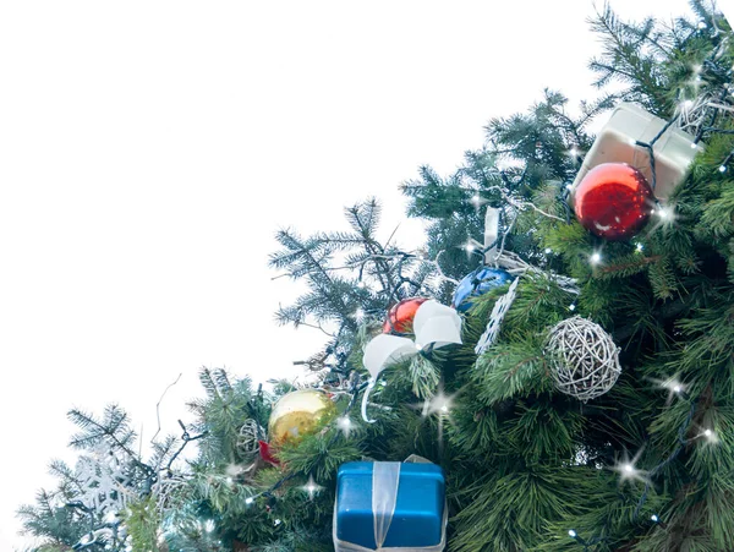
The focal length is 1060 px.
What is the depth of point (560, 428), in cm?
160.4
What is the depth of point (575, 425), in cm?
161.8
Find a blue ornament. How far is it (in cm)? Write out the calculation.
Position in the image: (478, 285)
Opposite edges: (453, 302), (505, 271)
Span in the image = sqrt((505 - 453)^2 + (302 - 271)^2) = 61 px
Actual span: about 10.5 cm
Distance = focal length * actual span / span in the image = 1060 * 10.5 / 61 = 182.5 cm
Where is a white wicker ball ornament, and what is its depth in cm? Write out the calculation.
Position in the image: (582, 359)
Opposite edges: (563, 321), (600, 395)
Span in the image = sqrt((600 - 563)^2 + (395 - 321)^2) = 83 px
Actual span: about 12.1 cm
Distance = focal length * actual span / span in the image = 1060 * 12.1 / 83 = 154.5 cm
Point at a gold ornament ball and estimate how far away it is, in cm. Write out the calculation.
Position in the image: (300, 415)
Opposite edges: (268, 433), (329, 398)
Span in the image = sqrt((329 - 268)^2 + (433 - 398)^2) = 70 px
Actual span: about 12.3 cm
Distance = focal length * actual span / span in the image = 1060 * 12.3 / 70 = 186.3 cm
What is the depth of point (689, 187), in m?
1.569
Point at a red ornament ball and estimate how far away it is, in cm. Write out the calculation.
Position in the image: (613, 201)
Opposite edges: (573, 202), (653, 200)
Span in the image = sqrt((653 - 573)^2 + (202 - 200)^2) = 80 px
Actual span: about 12.0 cm
Distance = focal length * actual span / span in the image = 1060 * 12.0 / 80 = 159.0 cm
